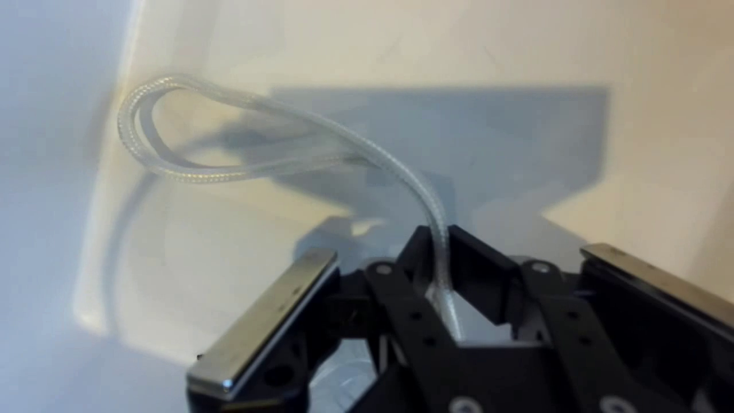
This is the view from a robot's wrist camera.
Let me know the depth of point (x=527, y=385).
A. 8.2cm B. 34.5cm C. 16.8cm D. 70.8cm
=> A
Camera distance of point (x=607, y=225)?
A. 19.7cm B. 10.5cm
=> A
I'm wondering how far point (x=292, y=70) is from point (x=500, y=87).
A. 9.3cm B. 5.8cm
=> A
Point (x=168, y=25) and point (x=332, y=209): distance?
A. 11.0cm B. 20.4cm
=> A
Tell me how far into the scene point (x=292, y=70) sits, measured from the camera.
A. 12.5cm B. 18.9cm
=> B
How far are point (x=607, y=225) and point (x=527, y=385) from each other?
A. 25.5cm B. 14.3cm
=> B
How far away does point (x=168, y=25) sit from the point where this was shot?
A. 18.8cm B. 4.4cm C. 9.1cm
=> A
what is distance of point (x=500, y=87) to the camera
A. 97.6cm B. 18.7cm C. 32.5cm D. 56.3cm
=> B
